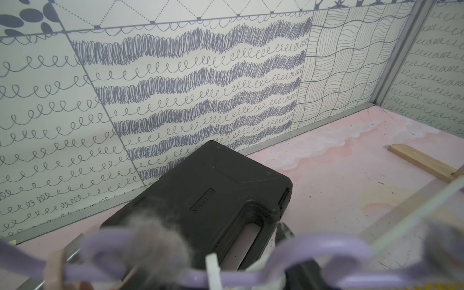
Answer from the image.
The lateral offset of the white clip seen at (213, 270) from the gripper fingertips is 0.3 inches left.
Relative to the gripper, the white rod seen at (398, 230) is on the right.
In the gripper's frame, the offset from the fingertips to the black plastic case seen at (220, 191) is 0.5 inches left, 3.4 inches down and 4.9 inches forward.
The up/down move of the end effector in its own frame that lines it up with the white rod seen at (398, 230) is 5.2 inches down.
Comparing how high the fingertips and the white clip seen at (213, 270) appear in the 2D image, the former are higher.
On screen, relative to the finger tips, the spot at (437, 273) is lower.
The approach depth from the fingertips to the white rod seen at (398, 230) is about 3.9 inches.
